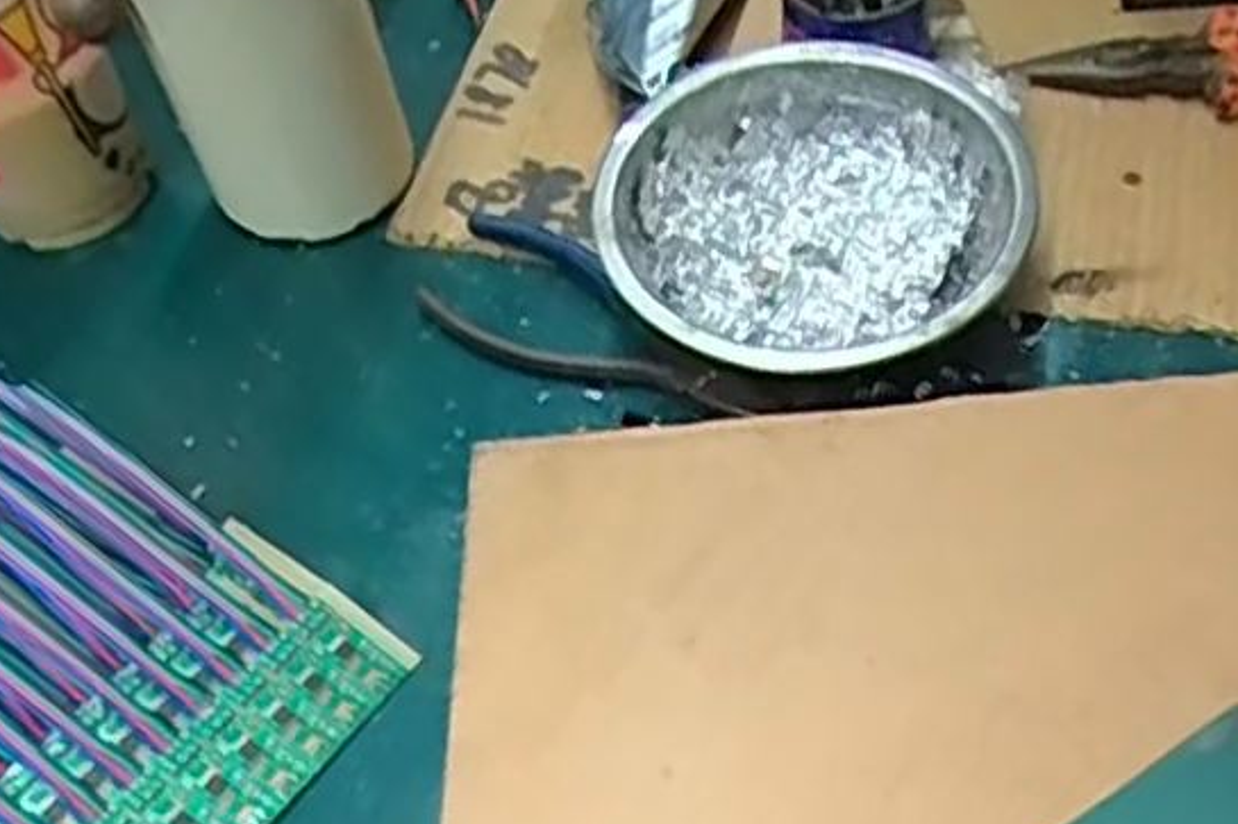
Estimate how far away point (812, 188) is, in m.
0.396
